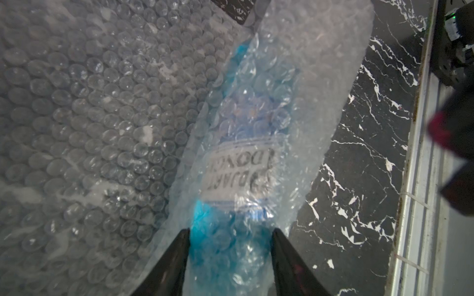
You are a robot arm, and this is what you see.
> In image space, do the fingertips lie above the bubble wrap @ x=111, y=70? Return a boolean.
False.
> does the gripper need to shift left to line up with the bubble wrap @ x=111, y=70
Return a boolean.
True
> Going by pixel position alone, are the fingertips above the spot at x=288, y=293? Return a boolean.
True.
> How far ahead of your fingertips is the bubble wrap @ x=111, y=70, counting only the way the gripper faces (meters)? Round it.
Roughly 0.06 m.
